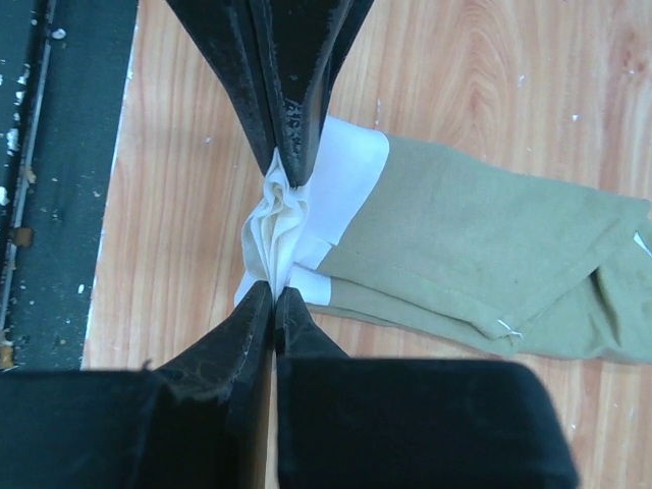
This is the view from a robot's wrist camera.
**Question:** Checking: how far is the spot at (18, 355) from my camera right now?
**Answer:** Looks like 7.4 in.

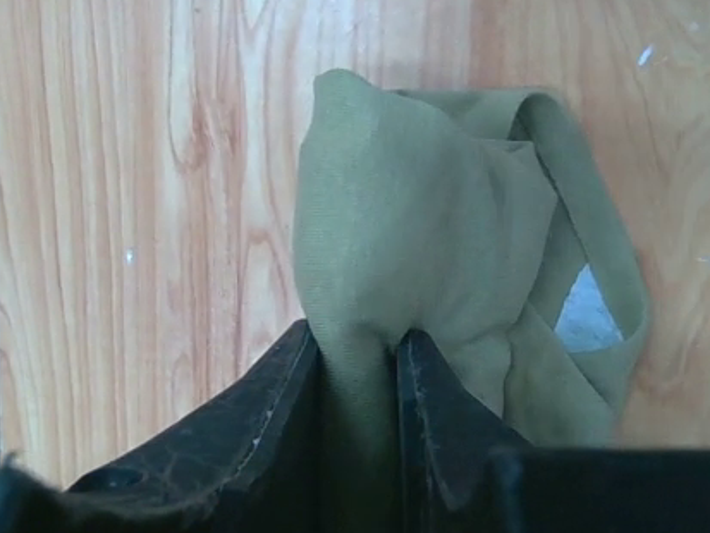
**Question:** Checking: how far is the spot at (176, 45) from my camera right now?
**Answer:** Looks like 7.0 in.

